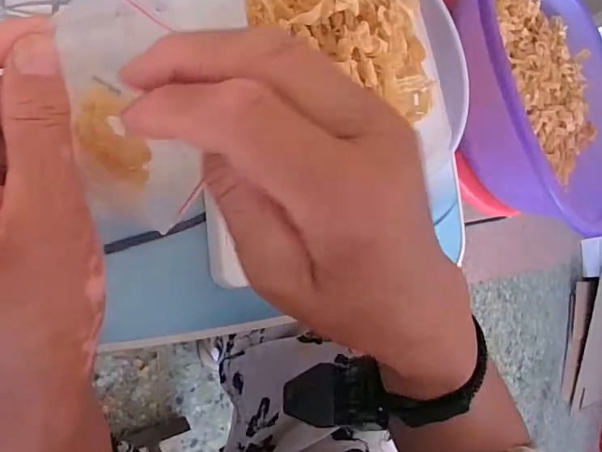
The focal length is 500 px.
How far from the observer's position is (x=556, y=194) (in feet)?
1.53

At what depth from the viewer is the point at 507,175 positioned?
51.8 centimetres

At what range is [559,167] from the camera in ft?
2.09

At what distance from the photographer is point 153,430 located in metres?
0.76

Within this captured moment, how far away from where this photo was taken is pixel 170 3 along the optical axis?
0.31 metres

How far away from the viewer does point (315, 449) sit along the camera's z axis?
43.4cm

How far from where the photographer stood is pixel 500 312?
1308 millimetres

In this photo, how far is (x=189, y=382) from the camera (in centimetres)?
81.9
